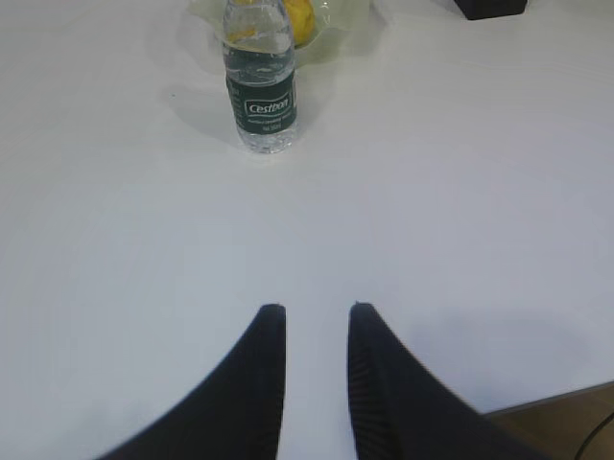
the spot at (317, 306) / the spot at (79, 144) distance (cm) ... 29.9
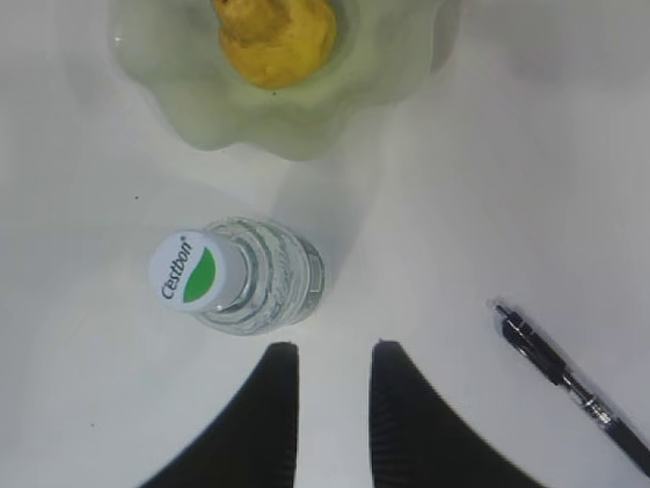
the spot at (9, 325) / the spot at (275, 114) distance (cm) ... 24.7
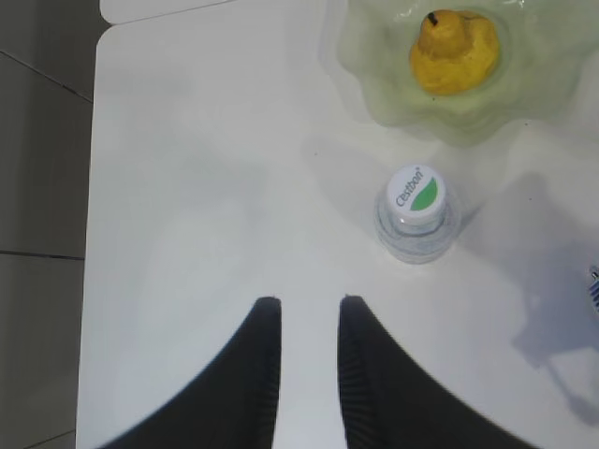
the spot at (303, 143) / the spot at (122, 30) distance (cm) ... 27.7
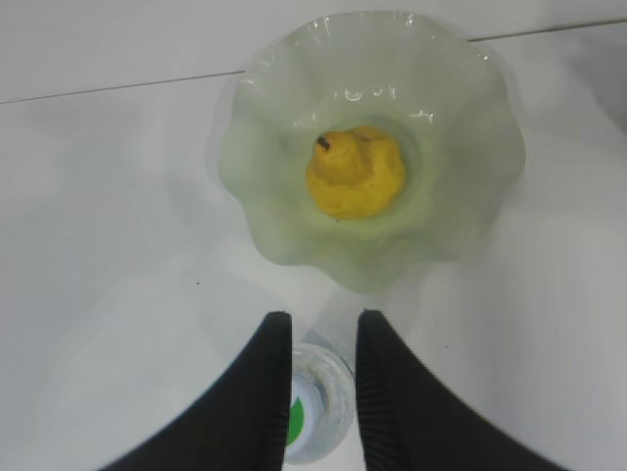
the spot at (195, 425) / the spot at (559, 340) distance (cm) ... 34.1
